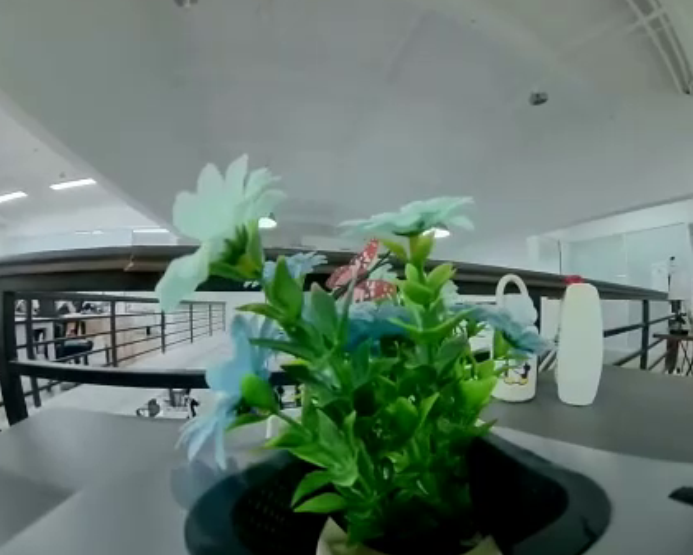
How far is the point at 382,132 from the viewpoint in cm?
358.3

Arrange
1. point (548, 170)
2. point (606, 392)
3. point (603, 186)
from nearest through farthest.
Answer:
1. point (606, 392)
2. point (603, 186)
3. point (548, 170)

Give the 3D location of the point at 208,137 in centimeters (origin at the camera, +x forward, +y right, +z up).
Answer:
(354.2, -217.5, 212.4)

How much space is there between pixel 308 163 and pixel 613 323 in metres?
6.317

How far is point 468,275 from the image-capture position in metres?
0.536

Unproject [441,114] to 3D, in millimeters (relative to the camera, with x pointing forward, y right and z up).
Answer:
(3034, 1212, 2339)

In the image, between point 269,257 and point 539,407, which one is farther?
point 269,257

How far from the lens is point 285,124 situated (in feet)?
11.439

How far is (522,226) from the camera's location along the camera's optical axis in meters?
3.633

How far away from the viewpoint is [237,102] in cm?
301.1

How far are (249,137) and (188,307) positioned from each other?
3.134 metres

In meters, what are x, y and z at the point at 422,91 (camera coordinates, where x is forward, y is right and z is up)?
(2.720, 0.827, 2.403)

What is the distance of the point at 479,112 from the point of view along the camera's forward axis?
2.822 meters

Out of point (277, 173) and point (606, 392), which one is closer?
point (606, 392)

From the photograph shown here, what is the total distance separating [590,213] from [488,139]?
6.329 ft

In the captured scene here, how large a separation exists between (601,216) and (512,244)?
175.2 centimetres

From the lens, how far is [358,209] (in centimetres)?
603.4

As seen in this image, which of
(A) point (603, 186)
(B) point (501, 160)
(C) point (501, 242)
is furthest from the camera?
(C) point (501, 242)

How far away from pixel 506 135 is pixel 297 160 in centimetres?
346.3

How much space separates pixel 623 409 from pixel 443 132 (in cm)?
411.2

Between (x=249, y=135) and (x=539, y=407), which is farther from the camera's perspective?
(x=249, y=135)

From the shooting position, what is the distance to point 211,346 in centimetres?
554.1

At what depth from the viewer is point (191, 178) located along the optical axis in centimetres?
387.8
